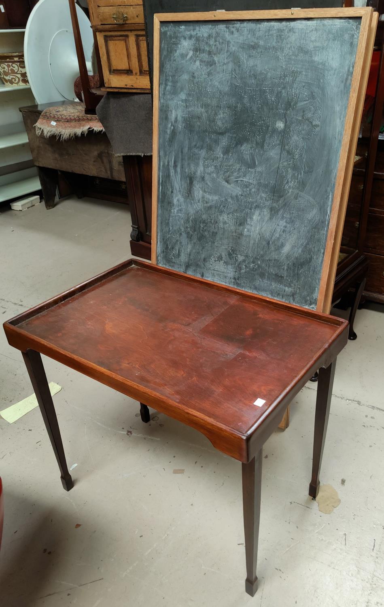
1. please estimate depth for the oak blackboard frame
Estimated at 216 cm.
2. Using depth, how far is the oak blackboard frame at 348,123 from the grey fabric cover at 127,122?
Estimated: 195 cm.
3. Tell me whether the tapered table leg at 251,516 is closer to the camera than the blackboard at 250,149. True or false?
True.
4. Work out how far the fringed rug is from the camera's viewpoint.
It's 463 cm away.
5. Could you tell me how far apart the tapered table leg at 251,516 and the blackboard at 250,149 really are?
That's roughly 120 cm.
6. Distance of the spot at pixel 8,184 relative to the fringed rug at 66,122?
The distance is about 146 cm.
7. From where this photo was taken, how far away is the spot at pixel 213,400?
About 193 cm.
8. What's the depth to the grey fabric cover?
About 386 cm.
